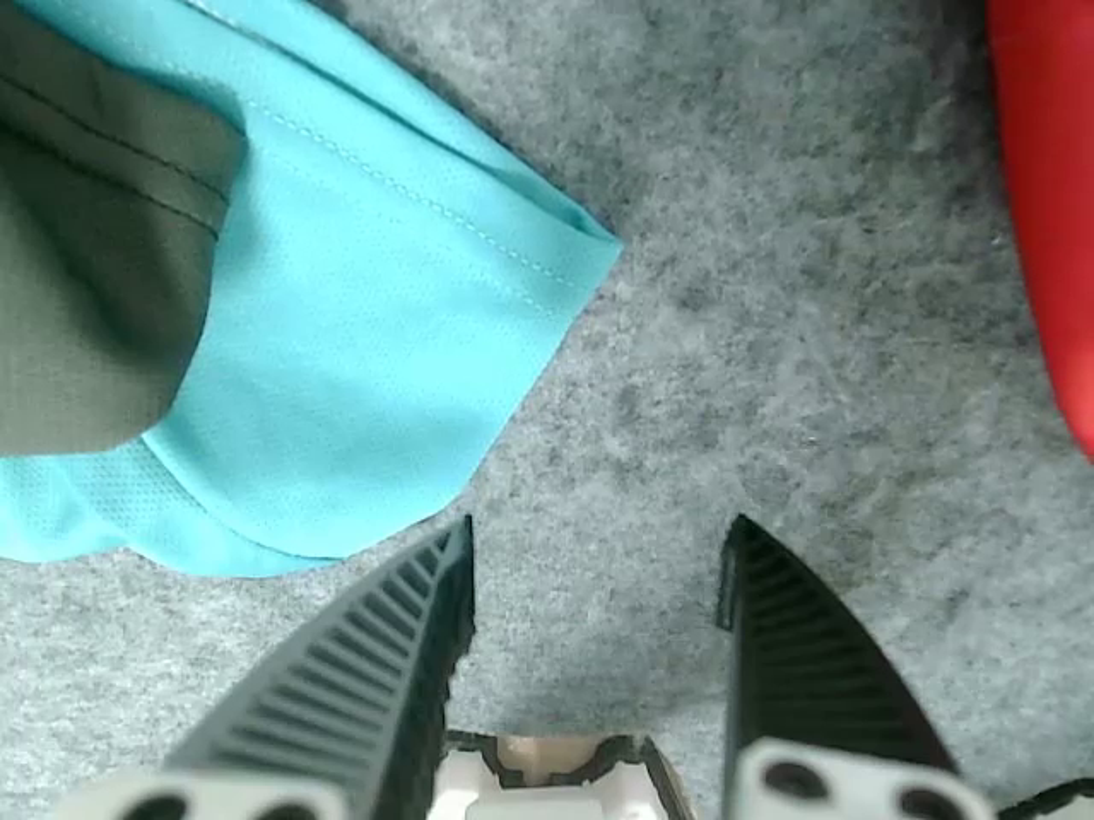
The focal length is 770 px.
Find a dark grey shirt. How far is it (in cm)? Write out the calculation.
Pixel: (94, 291)
Edges: (122, 72), (122, 441)
Span in pixels = 441 - 72 = 369 px
Real span ≈ 6.0 cm
Depth = focal length · real span / span in pixels = 770 · 6.0 / 369 = 12.5 cm
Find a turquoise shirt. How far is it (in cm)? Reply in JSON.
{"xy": [344, 327], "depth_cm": 15.5}
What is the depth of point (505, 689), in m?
0.225
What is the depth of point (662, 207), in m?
0.152
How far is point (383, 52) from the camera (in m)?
0.134
